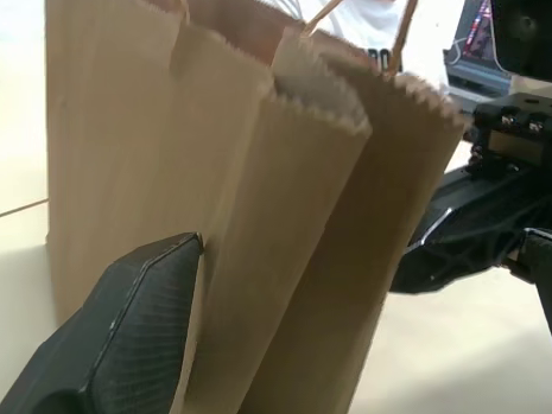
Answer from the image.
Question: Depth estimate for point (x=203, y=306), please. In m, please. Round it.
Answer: 0.10 metres

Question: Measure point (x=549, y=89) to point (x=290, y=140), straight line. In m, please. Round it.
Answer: 0.13 metres

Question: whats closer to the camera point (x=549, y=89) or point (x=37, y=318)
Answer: point (x=549, y=89)

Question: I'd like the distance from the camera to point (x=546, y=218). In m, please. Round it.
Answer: 0.14 metres

